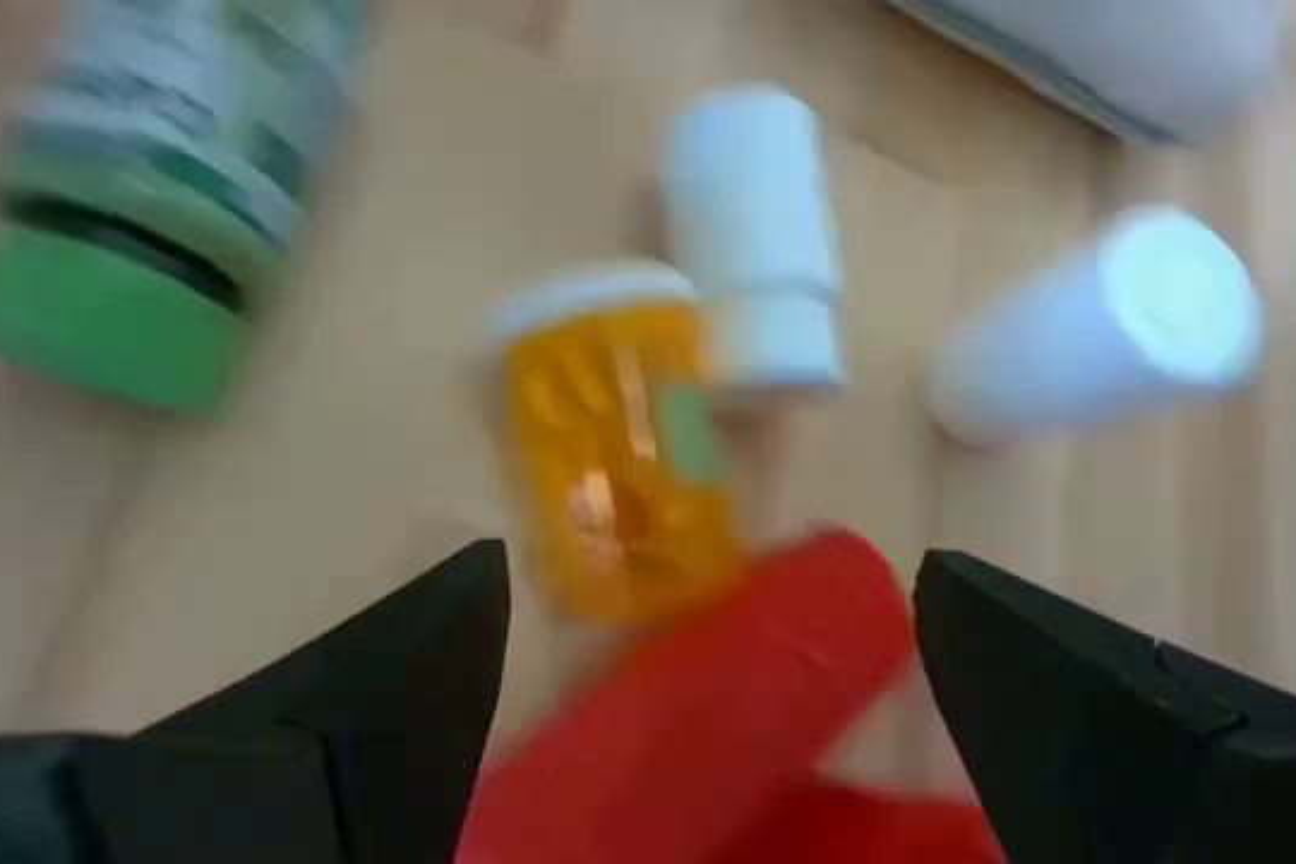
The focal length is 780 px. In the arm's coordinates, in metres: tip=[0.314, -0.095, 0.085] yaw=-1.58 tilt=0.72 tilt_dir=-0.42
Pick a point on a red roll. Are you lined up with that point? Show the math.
Red roll: at (757, 697)
Spot straight below the gripper: (589, 615)
Error right in the image ≈ 0.028 m
Error up in the image ≈ -0.017 m
Image right, in the arm's axes = (cos(yaw), sin(yaw)) = (cos(-1.58), sin(-1.58)) = (-0.009, -1.000)
Image up, in the arm's axes = (-sin(yaw), cos(yaw)) = (1.000, -0.009)
Move = error right · image right + error up · image up = 0.028 · (-0.009, -1.000) + (-0.017) · (1.000, -0.009) = (-0.017, -0.028) m
New position = tip + move = (0.314, -0.095) + (-0.017, -0.028) = (0.297, -0.123) m
Distance to move = √((-0.017)² + (-0.028)²) = 0.033 m
Lined up (within 0.02 m)? 0.033 ≥ 0.02, so no
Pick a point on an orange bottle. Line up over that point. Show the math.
Orange bottle: at (598, 469)
Spot straight below the gripper: (589, 615)
Error right in the image ≈ -0.002 m
Error up in the image ≈ 0.029 m
Image right, in the arm's axes = (cos(yaw), sin(yaw)) = (cos(-1.58), sin(-1.58)) = (-0.009, -1.000)
Image up, in the arm's axes = (-sin(yaw), cos(yaw)) = (1.000, -0.009)
Move = error right · image right + error up · image up = -0.002 · (-0.009, -1.000) + 0.029 · (1.000, -0.009) = (0.029, 0.002) m
New position = tip + move = (0.314, -0.095) + (0.029, 0.002) = (0.343, -0.093) m
Distance to move = √(0.029² + 0.002²) = 0.029 m
Lined up before moving (within 0.02 m)? 0.029 ≥ 0.02, so no
